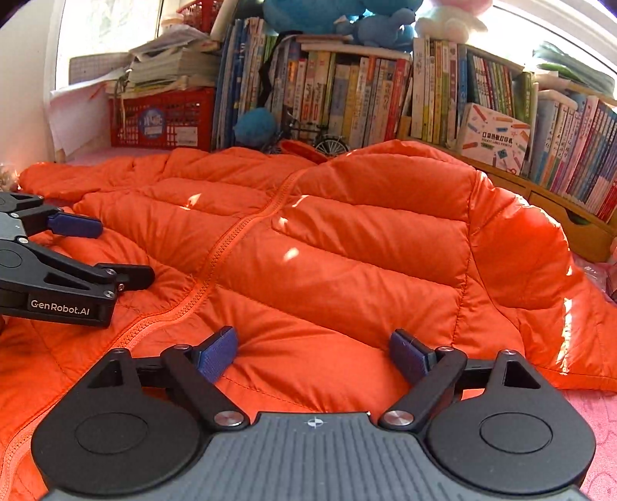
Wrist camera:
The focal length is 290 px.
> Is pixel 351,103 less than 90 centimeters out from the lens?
yes
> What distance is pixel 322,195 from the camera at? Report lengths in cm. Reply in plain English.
Somewhere near 24.3 centimeters.
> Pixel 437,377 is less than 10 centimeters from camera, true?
yes
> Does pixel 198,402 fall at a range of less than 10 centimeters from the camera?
yes
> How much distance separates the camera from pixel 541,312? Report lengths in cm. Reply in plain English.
Roughly 15.7 centimeters from the viewpoint.
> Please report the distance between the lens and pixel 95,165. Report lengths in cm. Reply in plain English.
I'd estimate 31.4 centimeters.
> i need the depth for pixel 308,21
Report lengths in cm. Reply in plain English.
38.5 centimeters, roughly.
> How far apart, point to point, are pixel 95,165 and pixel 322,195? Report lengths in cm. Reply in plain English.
That's roughly 34.7 centimeters.
